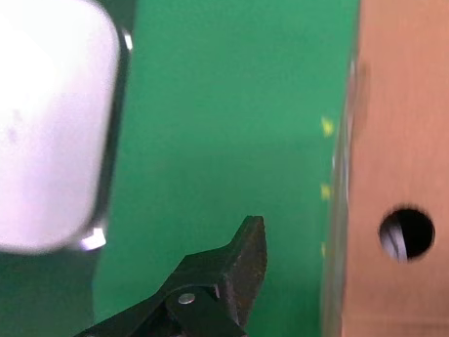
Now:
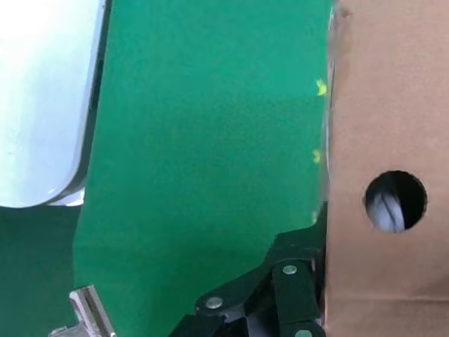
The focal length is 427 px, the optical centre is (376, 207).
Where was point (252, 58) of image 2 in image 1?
[261, 102]
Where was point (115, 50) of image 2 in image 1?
[132, 100]
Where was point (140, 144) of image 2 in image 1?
[156, 187]
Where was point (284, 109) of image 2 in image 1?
[292, 149]
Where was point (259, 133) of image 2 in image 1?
[269, 172]
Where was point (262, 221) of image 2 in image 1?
[274, 256]
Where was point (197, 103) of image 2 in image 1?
[210, 146]
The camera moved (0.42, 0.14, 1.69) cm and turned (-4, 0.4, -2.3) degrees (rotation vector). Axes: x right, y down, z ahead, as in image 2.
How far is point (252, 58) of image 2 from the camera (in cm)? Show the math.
In image 1: (261, 102)
Lens distortion: small
With the camera's turn undone = (261, 102) rotated by (4, -0.4, 2.3) degrees = (260, 65)
Parallax in x = 260 - 252 = 8 px, too small to triangulate
Estimated depth ≈ 43.7 cm
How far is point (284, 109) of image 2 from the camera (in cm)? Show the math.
In image 1: (292, 149)
Lens distortion: small
With the camera's turn undone = (292, 149) rotated by (4, -0.4, 2.3) degrees = (291, 115)
Parallax in x = 291 - 284 = 7 px, too small to triangulate
Estimated depth ≈ 43.8 cm
